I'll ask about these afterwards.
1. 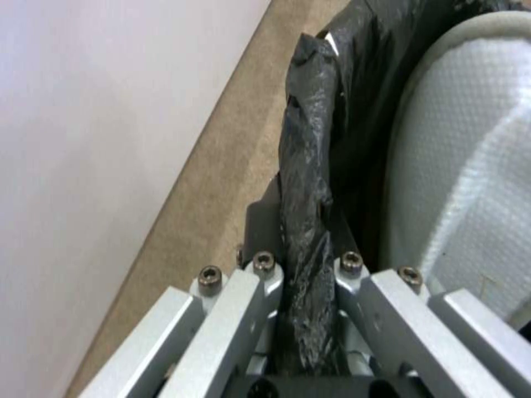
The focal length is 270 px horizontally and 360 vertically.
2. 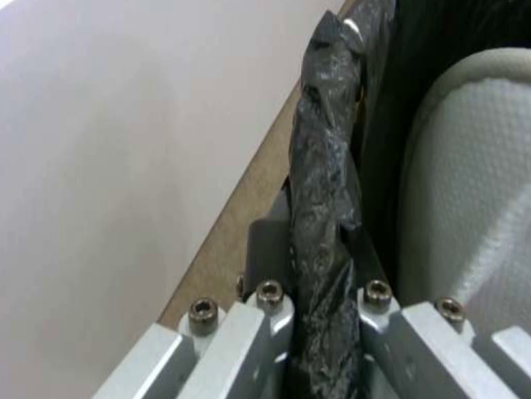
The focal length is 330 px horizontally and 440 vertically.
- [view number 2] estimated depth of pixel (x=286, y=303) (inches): 4
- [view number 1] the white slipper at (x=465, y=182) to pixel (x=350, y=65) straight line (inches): 3
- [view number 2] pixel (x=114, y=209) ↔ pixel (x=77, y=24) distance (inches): 6
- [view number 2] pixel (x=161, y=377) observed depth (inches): 3
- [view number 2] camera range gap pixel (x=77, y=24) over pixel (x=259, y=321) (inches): 8
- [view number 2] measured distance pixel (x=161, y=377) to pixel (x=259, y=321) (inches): 1
